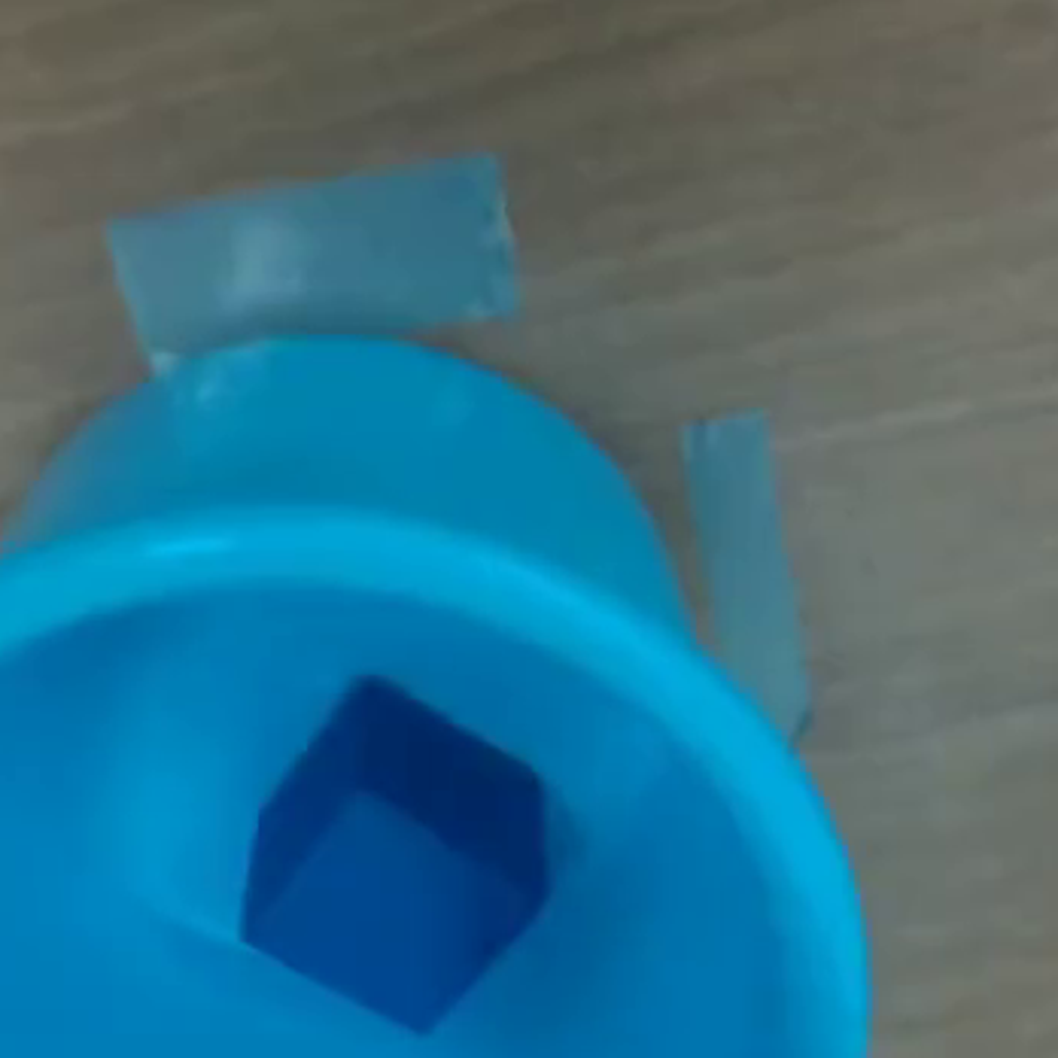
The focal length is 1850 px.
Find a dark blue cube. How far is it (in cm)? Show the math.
Position in the image: (399, 834)
Opposite edges: (328, 982), (472, 735)
Apparent size = √((472 - 328)² + (982 - 735)²) = 286 px
Actual size ≈ 3.4 cm
Depth = focal length · actual size / apparent size = 1850 · 3.4 / 286 = 22.0 cm
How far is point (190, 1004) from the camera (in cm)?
22.7
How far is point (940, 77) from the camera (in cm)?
19.7
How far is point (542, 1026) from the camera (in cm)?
21.2
